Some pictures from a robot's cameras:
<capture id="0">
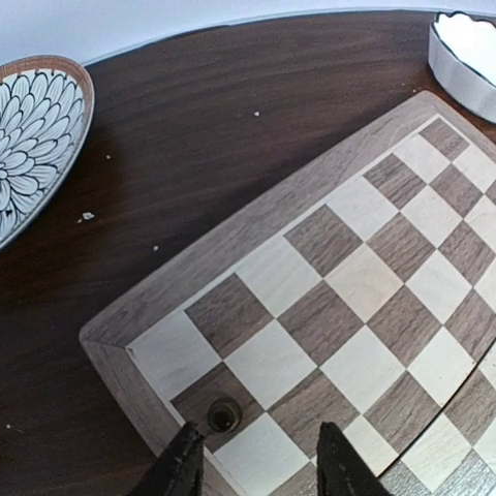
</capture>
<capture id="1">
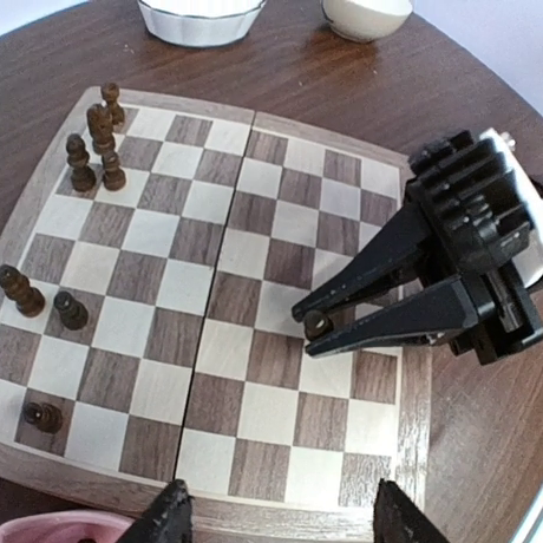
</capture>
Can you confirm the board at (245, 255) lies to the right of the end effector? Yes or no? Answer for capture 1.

no

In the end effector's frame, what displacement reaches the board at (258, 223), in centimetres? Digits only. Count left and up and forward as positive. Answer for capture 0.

[+0.2, +3.0, +10.6]

